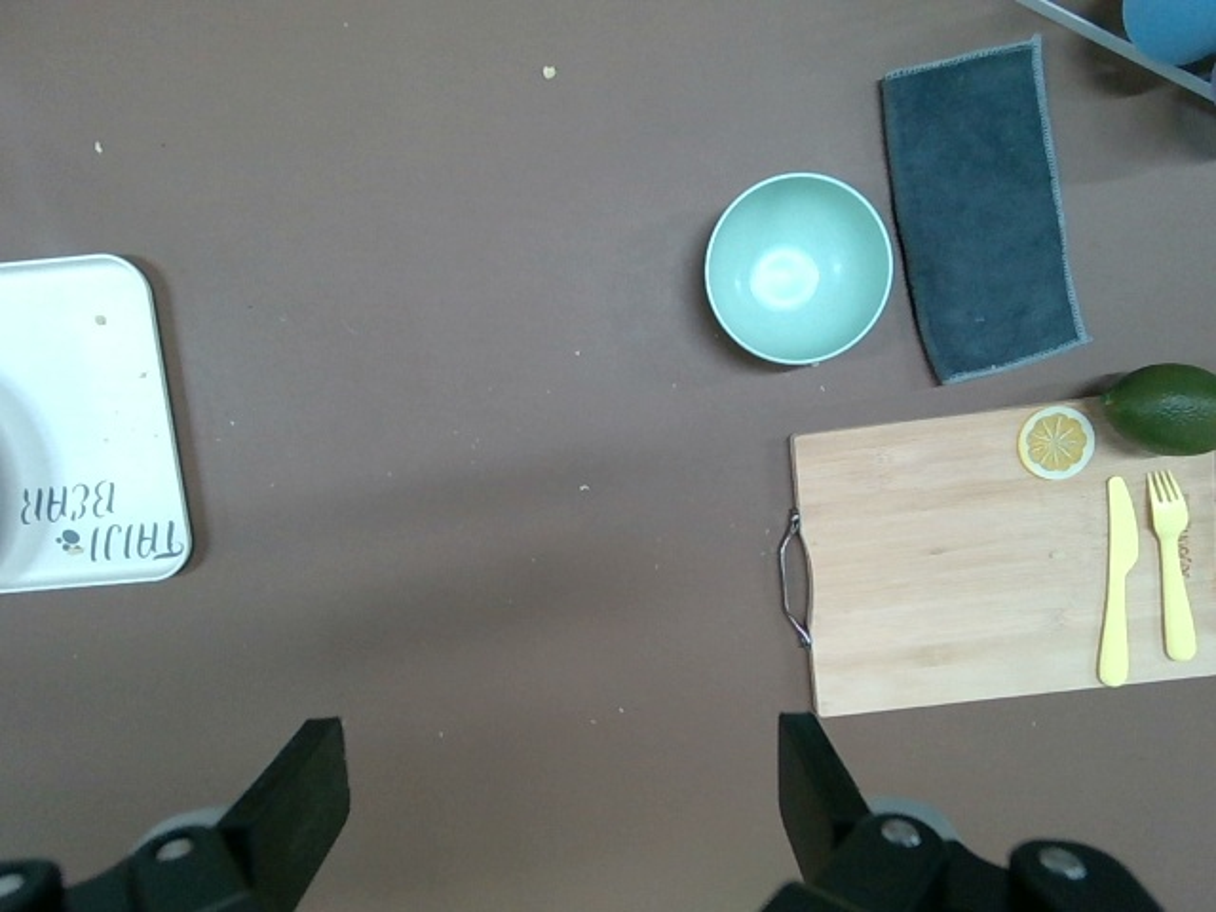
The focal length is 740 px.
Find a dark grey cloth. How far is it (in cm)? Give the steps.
Location: (983, 208)
Edges: (955, 57), (1006, 367)
Size in pixels = √((1006 − 955)² + (367 − 57)²) = 314 px
Physical size ≈ 23.6 cm
Depth = focal length × physical size ÷ size in pixels = 740 × 23.6 ÷ 314 = 55.6 cm
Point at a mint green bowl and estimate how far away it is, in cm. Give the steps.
Location: (798, 268)
Edges: (728, 330), (868, 207)
Size in pixels = √((868 − 728)² + (330 − 207)²) = 186 px
Physical size ≈ 13.0 cm
Depth = focal length × physical size ÷ size in pixels = 740 × 13.0 ÷ 186 = 51.7 cm
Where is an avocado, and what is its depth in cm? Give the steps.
Location: (1163, 407)
Edges: (1157, 365), (1157, 451)
Size in pixels = 451 − 365 = 86 px
Physical size ≈ 6.2 cm
Depth = focal length × physical size ÷ size in pixels = 740 × 6.2 ÷ 86 = 53.3 cm
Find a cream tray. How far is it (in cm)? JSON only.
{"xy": [114, 439], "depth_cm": 59.4}
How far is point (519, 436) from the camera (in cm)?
59.2
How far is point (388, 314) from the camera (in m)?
0.581
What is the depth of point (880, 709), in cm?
60.8
